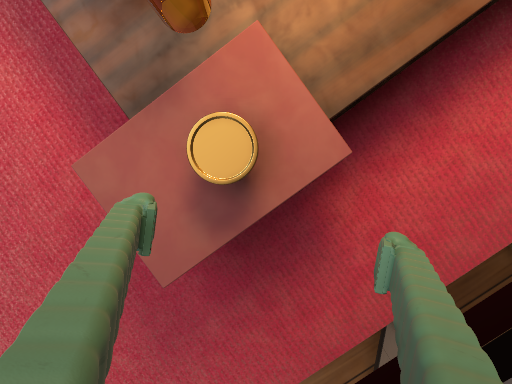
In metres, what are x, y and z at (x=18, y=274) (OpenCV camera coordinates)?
(-0.434, 0.151, 0.624)

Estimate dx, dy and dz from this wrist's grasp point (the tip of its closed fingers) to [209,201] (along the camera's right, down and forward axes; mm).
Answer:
(-68, -29, 134)

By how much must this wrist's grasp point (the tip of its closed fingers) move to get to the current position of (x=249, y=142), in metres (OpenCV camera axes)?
(-0.015, -0.095, 0.075)

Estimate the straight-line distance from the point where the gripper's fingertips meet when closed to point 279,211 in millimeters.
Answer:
294

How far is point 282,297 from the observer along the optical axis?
1.981 ft

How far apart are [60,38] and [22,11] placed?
0.080 metres

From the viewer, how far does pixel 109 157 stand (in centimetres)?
43.6

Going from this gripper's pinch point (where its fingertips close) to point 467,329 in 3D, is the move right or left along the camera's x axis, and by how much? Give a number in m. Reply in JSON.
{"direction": "right", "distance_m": 0.073}

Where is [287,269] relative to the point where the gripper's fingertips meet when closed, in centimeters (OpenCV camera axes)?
(4.7, 9.5, 29.9)

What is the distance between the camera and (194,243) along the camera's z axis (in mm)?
440

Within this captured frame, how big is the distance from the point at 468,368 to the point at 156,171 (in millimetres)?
390

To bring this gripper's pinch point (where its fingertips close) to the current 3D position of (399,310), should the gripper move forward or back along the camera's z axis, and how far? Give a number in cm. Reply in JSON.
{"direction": "back", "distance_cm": 11.4}

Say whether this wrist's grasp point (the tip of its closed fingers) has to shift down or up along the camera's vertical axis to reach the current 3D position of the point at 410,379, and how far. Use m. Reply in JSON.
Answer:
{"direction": "down", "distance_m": 0.026}

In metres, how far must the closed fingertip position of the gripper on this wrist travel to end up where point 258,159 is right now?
0.151

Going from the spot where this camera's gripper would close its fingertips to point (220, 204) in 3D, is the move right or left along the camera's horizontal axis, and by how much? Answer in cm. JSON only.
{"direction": "left", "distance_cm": 5.3}

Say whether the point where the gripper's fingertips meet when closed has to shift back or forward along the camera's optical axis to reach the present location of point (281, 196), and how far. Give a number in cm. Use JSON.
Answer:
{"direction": "forward", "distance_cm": 12.9}

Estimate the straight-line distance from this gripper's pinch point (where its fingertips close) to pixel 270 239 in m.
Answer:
0.300

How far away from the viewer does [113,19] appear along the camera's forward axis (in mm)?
452

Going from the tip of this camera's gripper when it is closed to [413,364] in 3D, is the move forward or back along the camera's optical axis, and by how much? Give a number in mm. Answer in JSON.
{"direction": "back", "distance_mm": 180}

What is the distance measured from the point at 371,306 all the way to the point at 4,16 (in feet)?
2.660
